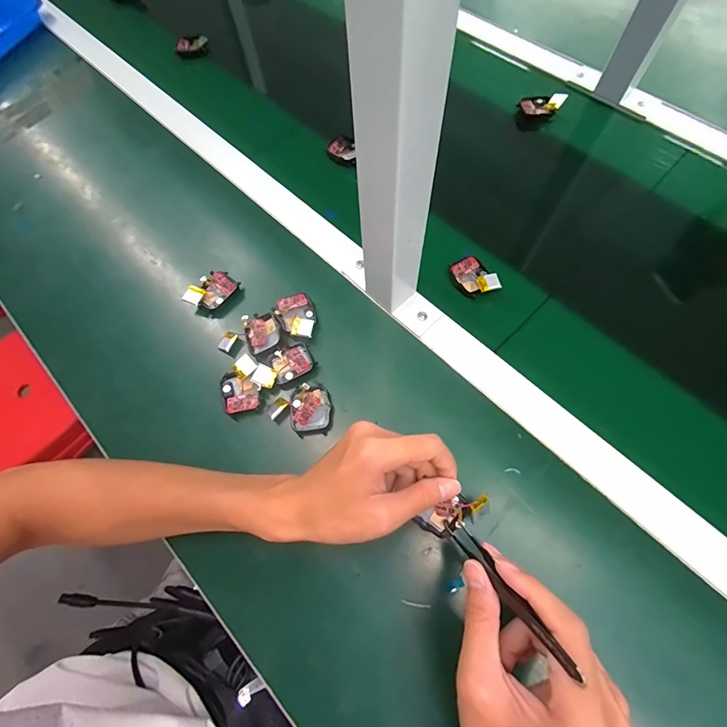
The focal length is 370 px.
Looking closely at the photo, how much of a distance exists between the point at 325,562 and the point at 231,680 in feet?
0.642

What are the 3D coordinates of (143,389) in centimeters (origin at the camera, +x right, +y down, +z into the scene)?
(-22.3, 2.6, 37.7)

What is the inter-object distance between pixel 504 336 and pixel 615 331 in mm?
722

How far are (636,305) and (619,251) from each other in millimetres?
163

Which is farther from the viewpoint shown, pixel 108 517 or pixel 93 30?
pixel 93 30

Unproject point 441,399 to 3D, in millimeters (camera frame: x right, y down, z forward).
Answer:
(76, 35, 362)

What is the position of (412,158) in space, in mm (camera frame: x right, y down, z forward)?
(31, -129, 234)

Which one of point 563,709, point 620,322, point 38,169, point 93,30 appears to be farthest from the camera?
point 620,322

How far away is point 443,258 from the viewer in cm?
41.1

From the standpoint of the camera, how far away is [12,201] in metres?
0.477

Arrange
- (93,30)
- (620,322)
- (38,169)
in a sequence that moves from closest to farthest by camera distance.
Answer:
1. (38,169)
2. (93,30)
3. (620,322)

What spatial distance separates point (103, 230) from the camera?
1.519 ft

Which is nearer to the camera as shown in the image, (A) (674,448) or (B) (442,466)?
(B) (442,466)

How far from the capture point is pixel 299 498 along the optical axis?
10.79 inches

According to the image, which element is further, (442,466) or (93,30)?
(93,30)

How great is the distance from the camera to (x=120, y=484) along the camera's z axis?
0.929 ft

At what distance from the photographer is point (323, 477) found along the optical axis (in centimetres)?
27.4

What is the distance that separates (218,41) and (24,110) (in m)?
0.779

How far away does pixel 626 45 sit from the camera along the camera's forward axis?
44.9 cm

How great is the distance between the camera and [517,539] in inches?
12.39

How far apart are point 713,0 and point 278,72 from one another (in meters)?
1.159

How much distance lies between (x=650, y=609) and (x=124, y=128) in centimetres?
79.5

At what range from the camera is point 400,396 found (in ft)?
1.218
